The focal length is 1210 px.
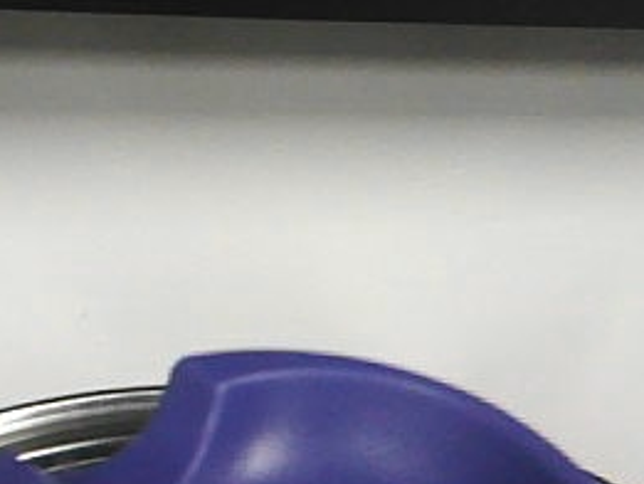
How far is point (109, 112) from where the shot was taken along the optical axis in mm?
381

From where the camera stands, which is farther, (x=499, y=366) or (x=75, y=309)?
(x=499, y=366)

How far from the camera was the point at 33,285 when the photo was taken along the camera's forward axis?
392mm

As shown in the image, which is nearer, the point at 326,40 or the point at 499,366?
the point at 326,40

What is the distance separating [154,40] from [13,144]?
0.177 ft

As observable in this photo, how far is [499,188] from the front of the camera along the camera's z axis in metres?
0.440

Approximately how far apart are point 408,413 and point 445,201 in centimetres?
31.3

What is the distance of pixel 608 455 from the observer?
502 millimetres

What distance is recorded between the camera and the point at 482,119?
42.8cm

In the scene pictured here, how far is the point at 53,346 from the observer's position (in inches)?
15.85

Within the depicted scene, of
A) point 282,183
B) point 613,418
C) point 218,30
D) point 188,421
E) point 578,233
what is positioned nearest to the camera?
point 188,421

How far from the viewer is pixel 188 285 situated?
1.350 feet

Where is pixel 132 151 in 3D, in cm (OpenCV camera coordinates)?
(-6.1, -2.9, 38.8)

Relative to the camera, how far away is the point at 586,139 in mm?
445

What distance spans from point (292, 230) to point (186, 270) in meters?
0.039

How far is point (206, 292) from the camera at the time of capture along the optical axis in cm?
41.5

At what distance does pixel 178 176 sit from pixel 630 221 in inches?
7.01

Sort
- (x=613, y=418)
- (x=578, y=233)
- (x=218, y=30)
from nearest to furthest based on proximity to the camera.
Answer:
1. (x=218, y=30)
2. (x=578, y=233)
3. (x=613, y=418)

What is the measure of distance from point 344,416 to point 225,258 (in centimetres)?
29.1

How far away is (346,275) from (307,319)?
0.070 ft

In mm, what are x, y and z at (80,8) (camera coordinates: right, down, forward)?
(-60, -58, 304)

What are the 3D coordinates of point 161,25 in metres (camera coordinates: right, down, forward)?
(-0.050, -0.067, 0.377)
